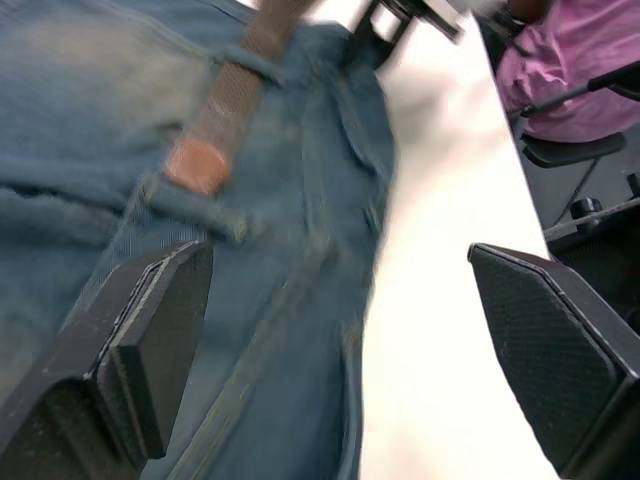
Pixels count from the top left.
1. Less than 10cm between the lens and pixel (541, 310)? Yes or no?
yes
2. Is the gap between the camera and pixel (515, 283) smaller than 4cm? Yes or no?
no
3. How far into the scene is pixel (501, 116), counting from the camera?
40.0cm.
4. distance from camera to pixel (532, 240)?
About 31.6cm.
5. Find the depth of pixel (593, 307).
The depth is 6.6cm.
